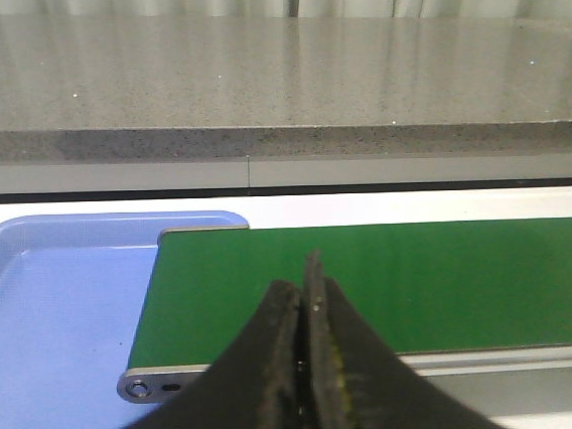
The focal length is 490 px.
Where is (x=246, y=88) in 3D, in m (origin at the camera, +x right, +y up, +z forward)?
(-0.055, 0.174, 0.677)

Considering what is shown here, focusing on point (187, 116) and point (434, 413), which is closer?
point (434, 413)

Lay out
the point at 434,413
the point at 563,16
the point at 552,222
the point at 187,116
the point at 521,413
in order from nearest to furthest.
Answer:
the point at 434,413 < the point at 521,413 < the point at 552,222 < the point at 187,116 < the point at 563,16

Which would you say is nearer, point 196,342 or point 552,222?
point 196,342

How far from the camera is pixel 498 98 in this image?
2.044ft

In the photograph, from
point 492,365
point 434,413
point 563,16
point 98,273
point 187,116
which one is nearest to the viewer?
point 434,413

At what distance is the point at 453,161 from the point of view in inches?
23.61

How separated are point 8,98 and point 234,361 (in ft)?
2.24

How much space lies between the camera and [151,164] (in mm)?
593

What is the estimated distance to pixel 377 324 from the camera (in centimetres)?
34.6

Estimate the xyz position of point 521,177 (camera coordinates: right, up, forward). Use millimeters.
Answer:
(299, 47, 621)

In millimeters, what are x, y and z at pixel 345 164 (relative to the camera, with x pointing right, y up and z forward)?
(73, 61, 599)

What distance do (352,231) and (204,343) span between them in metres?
0.17

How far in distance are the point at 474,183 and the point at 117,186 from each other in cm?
44.5

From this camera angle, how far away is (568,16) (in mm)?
1021

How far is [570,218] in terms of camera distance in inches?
17.24

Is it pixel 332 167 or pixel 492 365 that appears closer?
pixel 492 365

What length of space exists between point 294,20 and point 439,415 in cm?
104.1

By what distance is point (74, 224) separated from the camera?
52.1 centimetres

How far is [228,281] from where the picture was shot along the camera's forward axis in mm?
387

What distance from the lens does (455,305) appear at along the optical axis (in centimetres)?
36.0

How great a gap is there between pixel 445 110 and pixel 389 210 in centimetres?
14.1

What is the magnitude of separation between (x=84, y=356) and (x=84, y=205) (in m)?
0.24
